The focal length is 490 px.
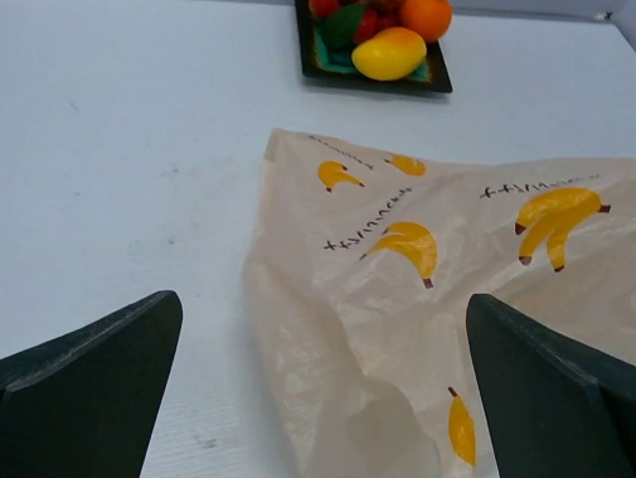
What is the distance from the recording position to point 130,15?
0.645 m

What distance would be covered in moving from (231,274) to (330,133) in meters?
0.227

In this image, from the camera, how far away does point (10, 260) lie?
17.45 inches

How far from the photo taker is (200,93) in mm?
594

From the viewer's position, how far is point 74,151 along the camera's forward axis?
0.515 meters

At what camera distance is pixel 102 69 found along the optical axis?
58.4cm

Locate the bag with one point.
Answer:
[448,264]

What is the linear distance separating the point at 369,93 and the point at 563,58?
38.3cm

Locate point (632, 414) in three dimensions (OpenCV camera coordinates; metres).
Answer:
(0.042, 0.023, 0.063)

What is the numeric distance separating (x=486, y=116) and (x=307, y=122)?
0.259 metres

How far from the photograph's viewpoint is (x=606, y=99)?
75.5 cm

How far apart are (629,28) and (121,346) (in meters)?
1.048

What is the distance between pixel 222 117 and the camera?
1.906ft

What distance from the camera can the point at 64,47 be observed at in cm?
59.2

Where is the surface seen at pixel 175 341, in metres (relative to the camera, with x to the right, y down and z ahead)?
(-0.042, 0.030, 0.148)

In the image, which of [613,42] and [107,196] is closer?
[107,196]

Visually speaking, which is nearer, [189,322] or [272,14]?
[189,322]

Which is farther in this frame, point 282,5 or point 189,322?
point 282,5
